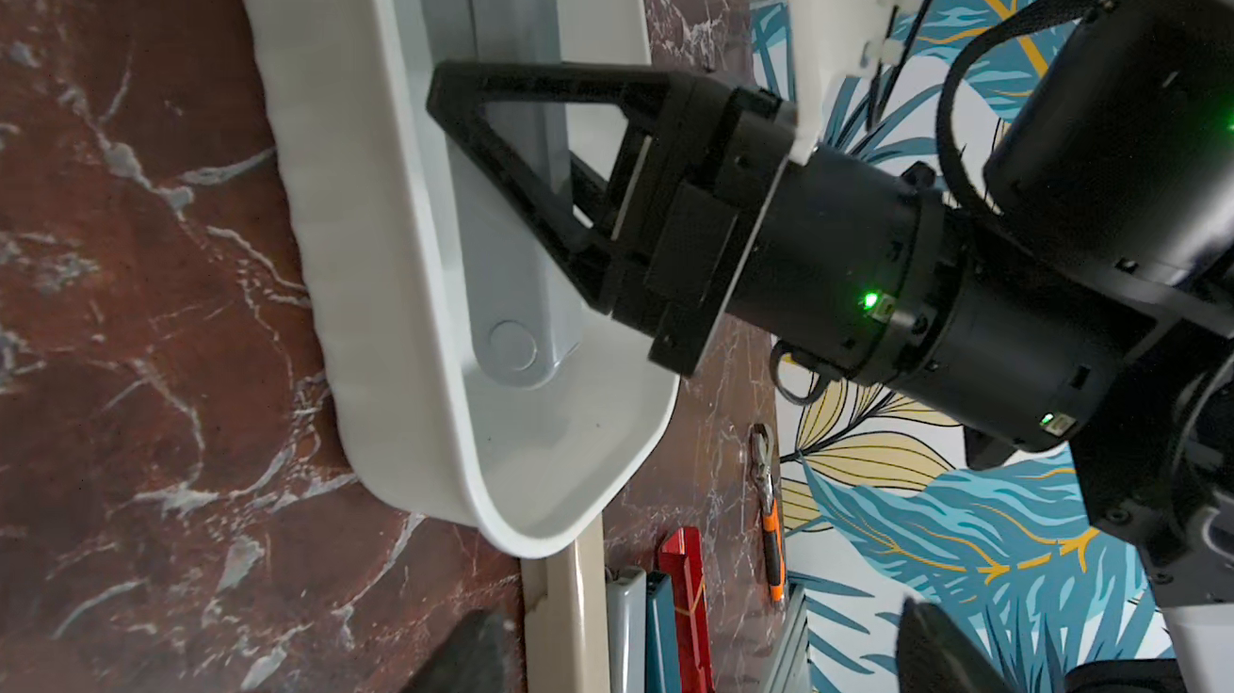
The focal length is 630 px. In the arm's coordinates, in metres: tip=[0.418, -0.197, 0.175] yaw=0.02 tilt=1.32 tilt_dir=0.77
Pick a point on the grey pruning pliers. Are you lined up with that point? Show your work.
Grey pruning pliers: at (510, 4)
Going straight down, the gripper lands at: (69, 568)
Error right in the image ≈ 0.034 m
Error up in the image ≈ 0.141 m
Image right, in the arm's axes = (cos(yaw), sin(yaw)) = (cos(0.02), sin(0.02)) = (1.000, 0.020)
Image up, in the arm's axes = (-sin(yaw), cos(yaw)) = (-0.020, 1.000)
Move = error right × image right + error up × image up = 0.034 × (1.000, 0.020) + 0.141 × (-0.020, 1.000) = (0.031, 0.142) m
New position = tip + move = (0.418, -0.197) + (0.031, 0.142) = (0.449, -0.055) m
Distance to move = √(0.031² + 0.142²) = 0.145 m
Lined up (within 0.02 m)? 0.145 ≥ 0.02, so no
